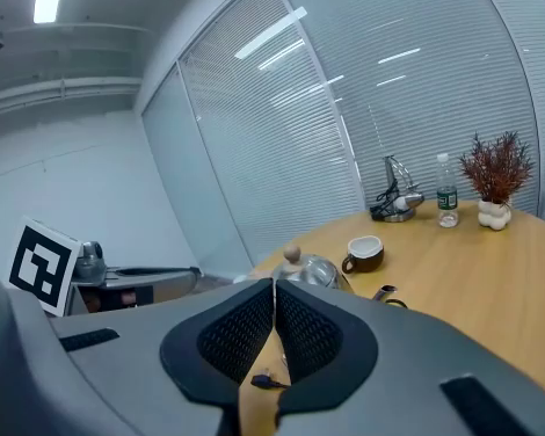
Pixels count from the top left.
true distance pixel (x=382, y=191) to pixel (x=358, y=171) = 168mm
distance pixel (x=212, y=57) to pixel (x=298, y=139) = 971mm
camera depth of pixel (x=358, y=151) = 812mm
